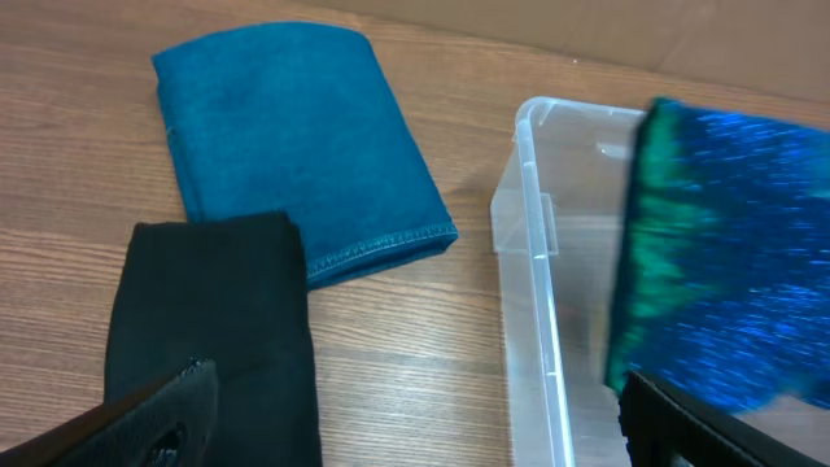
1. Between saying the blue cloth @ (289, 140) is on the photo's right and saying it is on the photo's left, which is accurate, the second or the first?
The second.
2. Suppose you trimmed away the left half of the picture. Would most of the blue cloth @ (289, 140) remain?
No.
